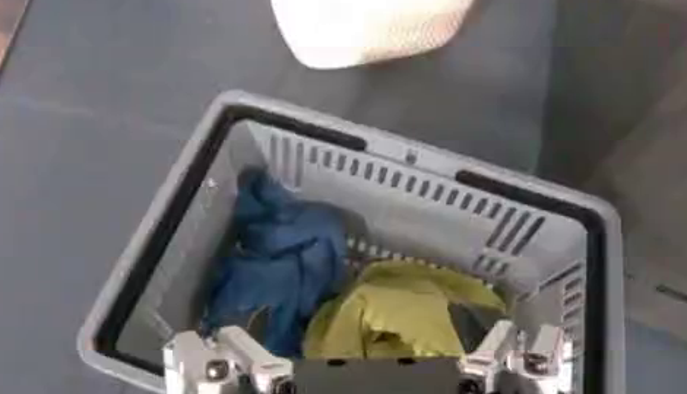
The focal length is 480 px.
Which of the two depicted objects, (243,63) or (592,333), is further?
(243,63)

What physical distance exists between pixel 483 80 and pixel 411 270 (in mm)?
478

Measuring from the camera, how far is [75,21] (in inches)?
36.85

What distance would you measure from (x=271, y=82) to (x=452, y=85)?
13.46 inches

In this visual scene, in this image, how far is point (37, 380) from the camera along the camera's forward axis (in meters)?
0.588

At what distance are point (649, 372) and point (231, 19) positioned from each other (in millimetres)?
933

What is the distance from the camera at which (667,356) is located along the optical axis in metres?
0.657

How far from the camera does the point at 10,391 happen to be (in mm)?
579

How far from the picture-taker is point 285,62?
920 millimetres

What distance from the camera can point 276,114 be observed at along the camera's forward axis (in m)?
0.560

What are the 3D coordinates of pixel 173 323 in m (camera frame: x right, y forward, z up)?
(-0.184, 0.516, -0.136)

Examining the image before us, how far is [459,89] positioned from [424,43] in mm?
111

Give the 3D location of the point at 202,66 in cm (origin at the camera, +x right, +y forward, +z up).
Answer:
(-26.2, 89.8, 24.3)

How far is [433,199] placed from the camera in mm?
572

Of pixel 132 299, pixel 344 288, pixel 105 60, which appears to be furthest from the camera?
pixel 105 60

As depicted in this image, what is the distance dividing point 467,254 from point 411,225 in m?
0.083

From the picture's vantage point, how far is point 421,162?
54.2cm

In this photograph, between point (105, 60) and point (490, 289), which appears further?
point (105, 60)

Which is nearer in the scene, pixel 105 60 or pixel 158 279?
pixel 158 279

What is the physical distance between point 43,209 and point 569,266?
0.726 meters

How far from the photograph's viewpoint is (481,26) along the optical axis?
1019 mm

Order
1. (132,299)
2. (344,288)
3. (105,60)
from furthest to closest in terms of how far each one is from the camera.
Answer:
(105,60) → (344,288) → (132,299)

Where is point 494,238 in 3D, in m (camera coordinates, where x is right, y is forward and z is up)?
(0.184, 0.586, -0.051)
